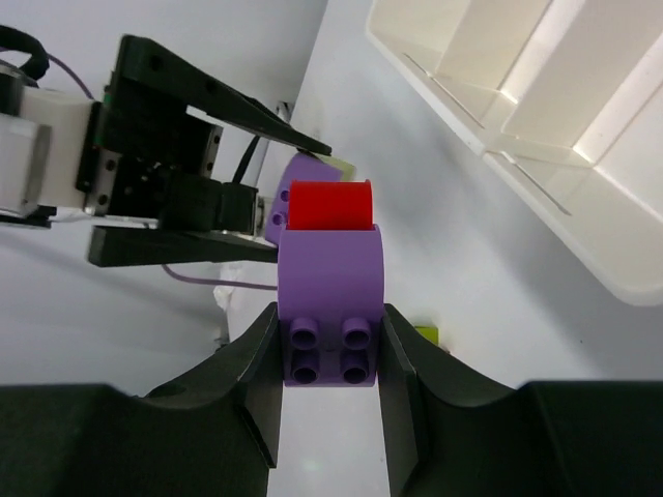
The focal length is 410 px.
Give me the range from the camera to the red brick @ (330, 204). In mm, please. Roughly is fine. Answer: 149 mm
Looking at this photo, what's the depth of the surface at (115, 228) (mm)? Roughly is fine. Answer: 220 mm
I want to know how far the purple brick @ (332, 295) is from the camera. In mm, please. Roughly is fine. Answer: 121 mm
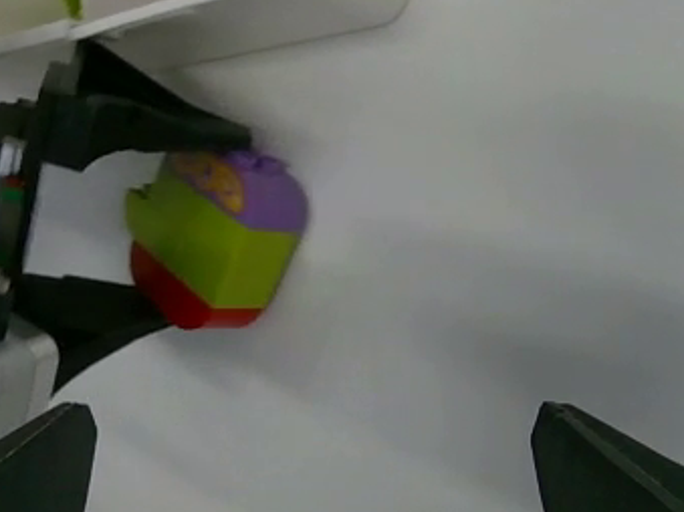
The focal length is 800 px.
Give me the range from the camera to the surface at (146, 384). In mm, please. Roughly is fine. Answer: 425 mm
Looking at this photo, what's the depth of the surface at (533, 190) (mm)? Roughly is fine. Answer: 296 mm
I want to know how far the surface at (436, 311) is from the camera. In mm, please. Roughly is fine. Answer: 321 mm
